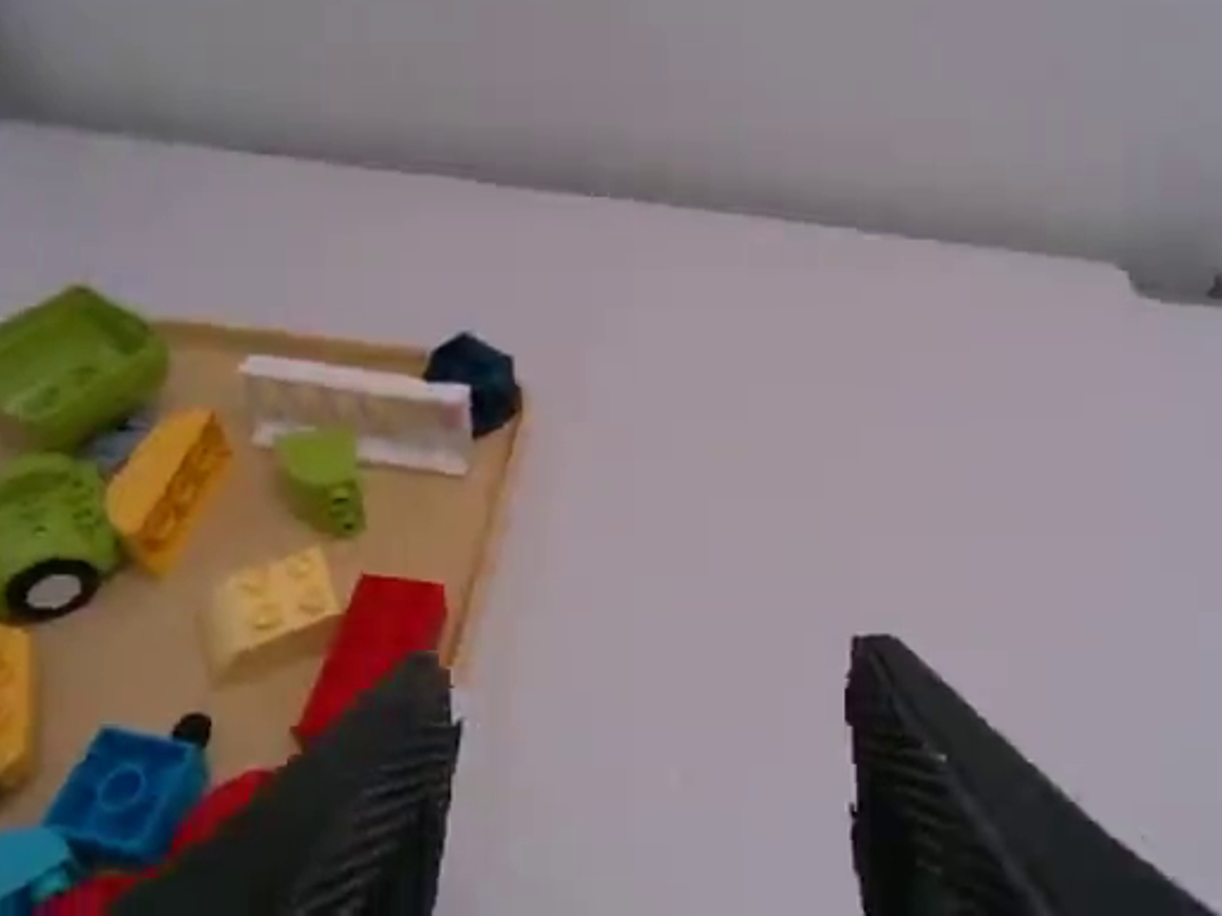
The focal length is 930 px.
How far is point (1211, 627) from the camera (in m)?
0.374
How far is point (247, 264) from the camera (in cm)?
50.6
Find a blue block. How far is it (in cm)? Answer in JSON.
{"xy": [126, 800], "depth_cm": 27.5}
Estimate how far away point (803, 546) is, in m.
0.391
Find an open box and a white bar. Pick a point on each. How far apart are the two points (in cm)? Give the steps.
Open box: pixel (62, 364), depth ≈ 39.3 cm
White bar: pixel (357, 414), depth ≈ 39.2 cm
Gap in the image plane ≈ 12.9 cm
Depth gap = 39.3 − 39.2 = 0.1 cm
Total distance = √(gap in the image plane² + depth gap²) = √(12.9² + 0.1²) = 12.9 cm
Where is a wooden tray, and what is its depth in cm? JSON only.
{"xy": [492, 492], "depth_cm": 39.9}
